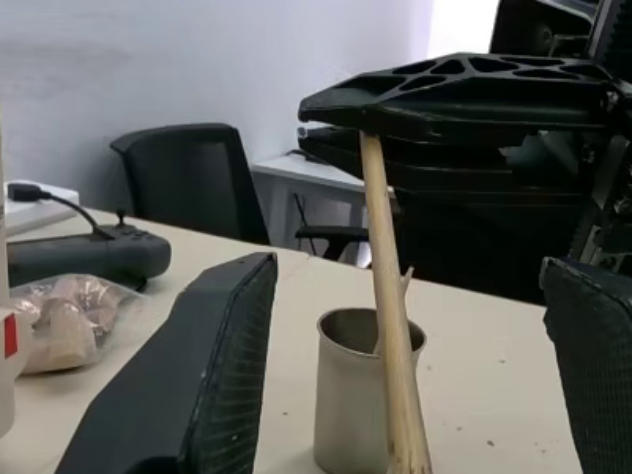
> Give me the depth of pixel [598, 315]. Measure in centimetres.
7.9 centimetres.
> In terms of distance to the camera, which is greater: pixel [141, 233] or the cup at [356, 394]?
Pixel [141, 233].
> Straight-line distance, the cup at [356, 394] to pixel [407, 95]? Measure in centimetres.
24.7 centimetres.
